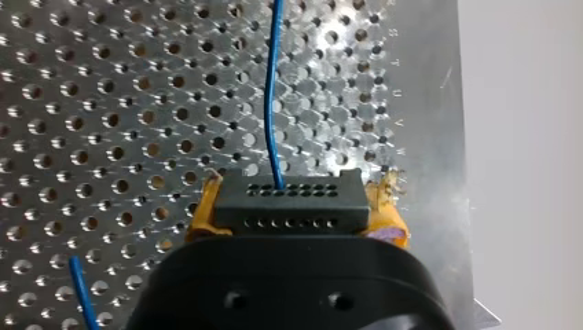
how far is the connector located at (x=289, y=202) from the surface at (x=35, y=292) in real life
Report lengths in centimetres.
~20.7 cm.
Does the camera see the surface at (x=184, y=227) from a shorter distance than the connector located at (x=289, y=202)? (yes/no)
No.
Depth-wise, the surface at (x=35, y=292) or the surface at (x=488, y=87): which comes first?
The surface at (x=35, y=292).
What's nearer the camera in this picture, the surface at (x=553, y=116) or the surface at (x=3, y=26)?
The surface at (x=3, y=26).
How far from the camera would you say the surface at (x=308, y=168) is? Report lengths in centimetres.
~27.1 cm.
